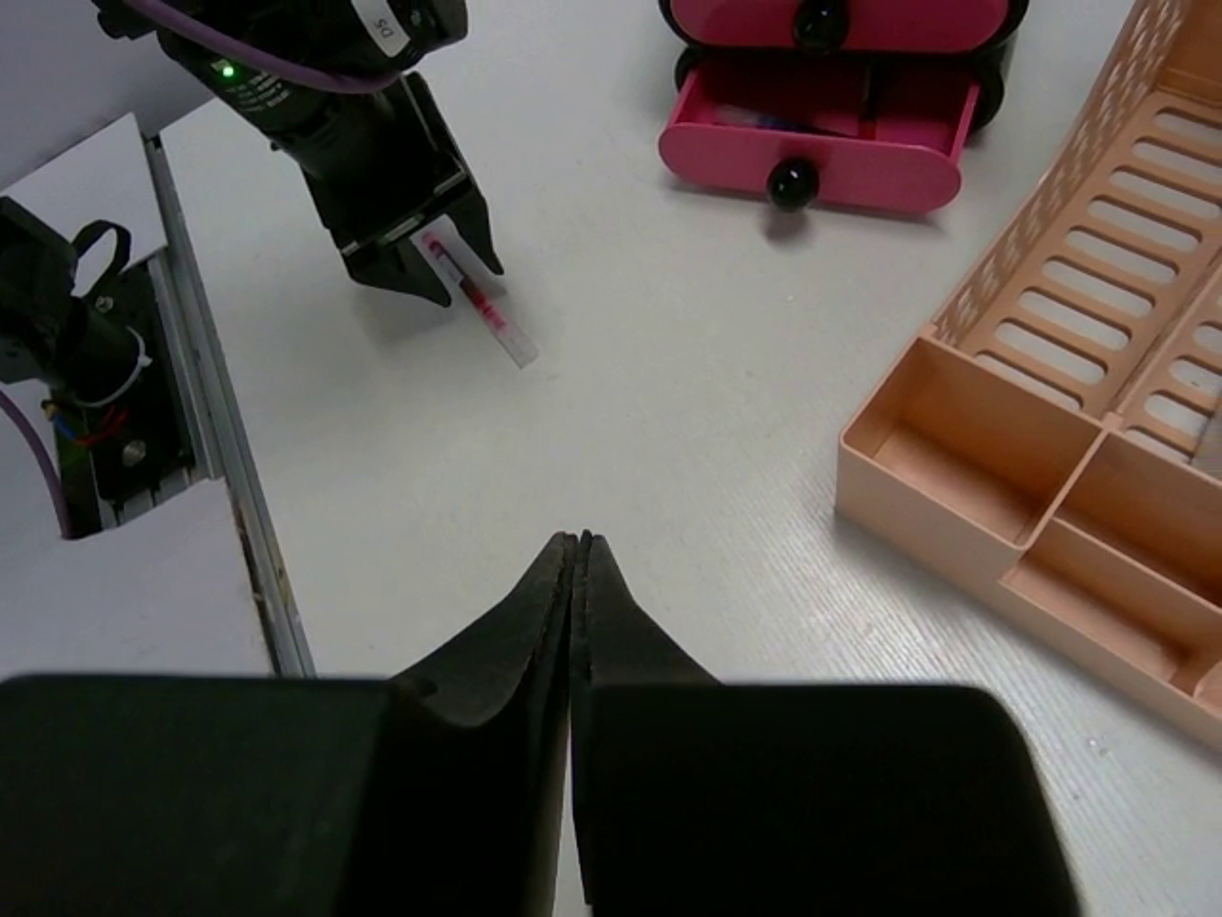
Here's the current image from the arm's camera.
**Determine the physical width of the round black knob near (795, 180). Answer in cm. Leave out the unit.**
2.8

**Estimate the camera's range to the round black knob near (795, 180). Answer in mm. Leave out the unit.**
427

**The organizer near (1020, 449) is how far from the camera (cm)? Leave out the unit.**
33.9

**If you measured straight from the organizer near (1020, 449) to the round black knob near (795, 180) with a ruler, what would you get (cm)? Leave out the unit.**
19.7

